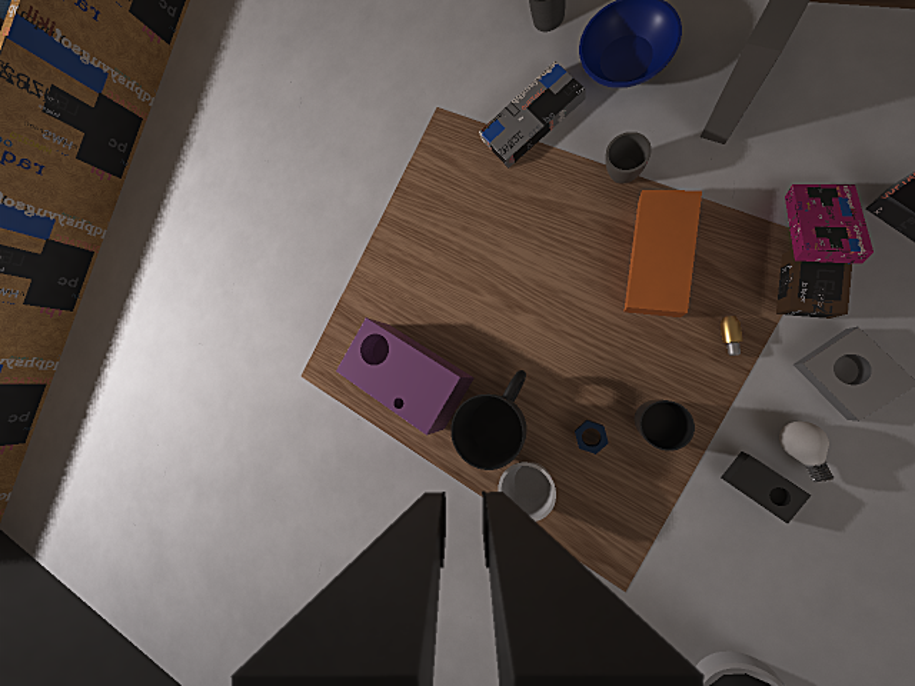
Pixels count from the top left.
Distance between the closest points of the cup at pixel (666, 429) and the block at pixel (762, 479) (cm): 6
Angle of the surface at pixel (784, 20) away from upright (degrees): 90
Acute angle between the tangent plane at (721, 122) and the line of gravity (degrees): 0
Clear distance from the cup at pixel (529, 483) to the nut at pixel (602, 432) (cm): 4
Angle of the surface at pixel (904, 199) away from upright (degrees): 30
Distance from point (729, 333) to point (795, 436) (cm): 11
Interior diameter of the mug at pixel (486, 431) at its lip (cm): 8
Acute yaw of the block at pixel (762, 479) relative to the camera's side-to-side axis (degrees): 36
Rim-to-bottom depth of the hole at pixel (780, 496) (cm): 1
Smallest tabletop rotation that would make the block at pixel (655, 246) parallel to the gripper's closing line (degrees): 80
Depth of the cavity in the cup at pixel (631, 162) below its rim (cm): 4
